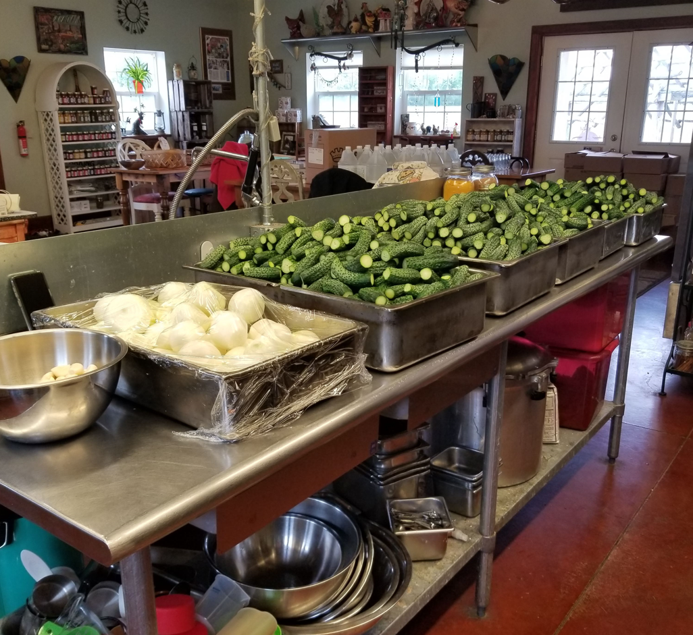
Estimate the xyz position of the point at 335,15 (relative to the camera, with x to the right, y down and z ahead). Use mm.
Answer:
(-146, -3955, 8758)

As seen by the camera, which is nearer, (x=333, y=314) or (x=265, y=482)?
(x=265, y=482)

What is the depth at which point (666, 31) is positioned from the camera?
6.97 m

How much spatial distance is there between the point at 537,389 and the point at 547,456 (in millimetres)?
371

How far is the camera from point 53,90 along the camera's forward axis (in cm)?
727

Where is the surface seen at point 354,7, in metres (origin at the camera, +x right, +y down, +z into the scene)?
(0.10, -4.08, 8.80)

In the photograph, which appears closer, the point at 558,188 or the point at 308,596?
the point at 308,596

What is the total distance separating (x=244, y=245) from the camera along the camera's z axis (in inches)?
69.9

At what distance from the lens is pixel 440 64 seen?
8.55 m

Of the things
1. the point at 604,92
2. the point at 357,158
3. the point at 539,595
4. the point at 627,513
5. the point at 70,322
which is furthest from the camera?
the point at 604,92

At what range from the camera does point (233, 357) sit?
1161 mm

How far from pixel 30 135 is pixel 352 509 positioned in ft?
23.8

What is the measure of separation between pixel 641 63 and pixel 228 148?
4872 mm

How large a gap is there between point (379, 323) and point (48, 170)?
7428 mm

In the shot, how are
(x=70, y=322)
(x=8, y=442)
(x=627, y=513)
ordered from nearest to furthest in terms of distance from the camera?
(x=8, y=442), (x=70, y=322), (x=627, y=513)

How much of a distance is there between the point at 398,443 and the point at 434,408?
0.47 m

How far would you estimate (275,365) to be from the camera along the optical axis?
3.68 feet

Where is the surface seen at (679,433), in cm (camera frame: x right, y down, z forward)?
(160, 56, 321)

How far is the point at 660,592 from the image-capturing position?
2.14 meters

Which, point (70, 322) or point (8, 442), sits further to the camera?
point (70, 322)

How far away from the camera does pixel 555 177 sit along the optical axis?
7969 millimetres

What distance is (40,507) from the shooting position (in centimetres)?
92

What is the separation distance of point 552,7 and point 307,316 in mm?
7405
